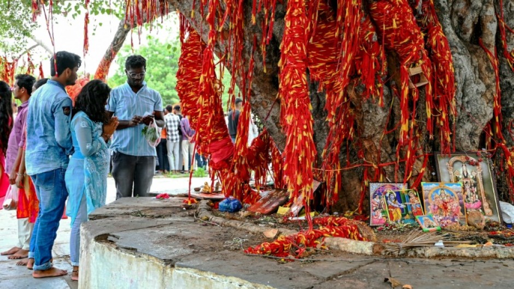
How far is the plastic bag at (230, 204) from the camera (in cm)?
387.9
